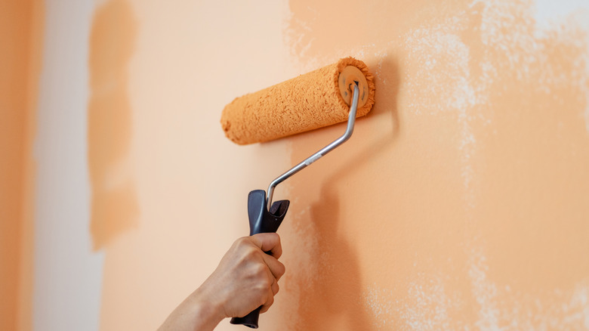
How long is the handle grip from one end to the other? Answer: About 135 mm.
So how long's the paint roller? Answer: About 287 mm.
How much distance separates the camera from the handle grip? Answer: About 651 mm.
